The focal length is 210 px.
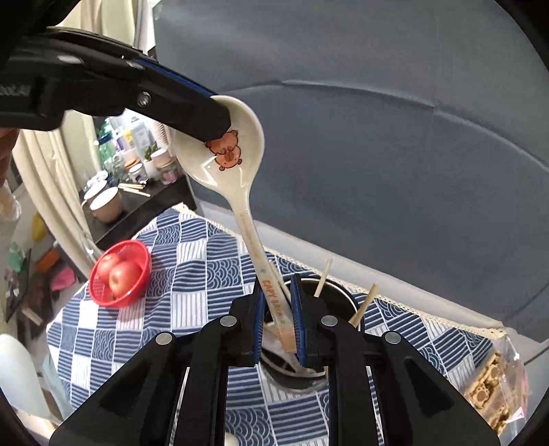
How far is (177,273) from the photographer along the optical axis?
0.413 m

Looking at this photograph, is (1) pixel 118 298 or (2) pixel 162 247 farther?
(2) pixel 162 247

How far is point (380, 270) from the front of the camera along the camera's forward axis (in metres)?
0.368

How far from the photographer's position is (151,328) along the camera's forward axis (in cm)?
31.9

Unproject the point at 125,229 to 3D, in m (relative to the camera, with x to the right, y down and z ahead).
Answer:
(-0.418, 0.003, 0.489)

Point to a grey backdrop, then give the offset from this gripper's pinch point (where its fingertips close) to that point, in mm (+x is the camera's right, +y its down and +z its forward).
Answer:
[377, 137], offset (133, -153, 101)

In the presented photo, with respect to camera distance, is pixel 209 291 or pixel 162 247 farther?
pixel 162 247

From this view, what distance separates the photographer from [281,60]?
0.758ft

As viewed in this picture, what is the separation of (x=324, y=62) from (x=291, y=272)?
1.173 ft

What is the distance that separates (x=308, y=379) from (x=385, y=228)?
0.851 ft

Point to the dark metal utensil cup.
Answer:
(338, 302)

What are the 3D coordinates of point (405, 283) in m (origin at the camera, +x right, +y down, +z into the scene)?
(0.256, 0.107, 0.343)

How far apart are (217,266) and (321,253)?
21.9cm

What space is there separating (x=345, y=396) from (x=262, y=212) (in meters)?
0.448

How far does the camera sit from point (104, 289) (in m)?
0.357

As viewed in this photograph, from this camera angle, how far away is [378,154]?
0.244m

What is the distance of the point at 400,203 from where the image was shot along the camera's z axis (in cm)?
26.5

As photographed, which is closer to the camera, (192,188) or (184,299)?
(184,299)

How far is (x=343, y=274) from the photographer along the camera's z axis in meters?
0.399
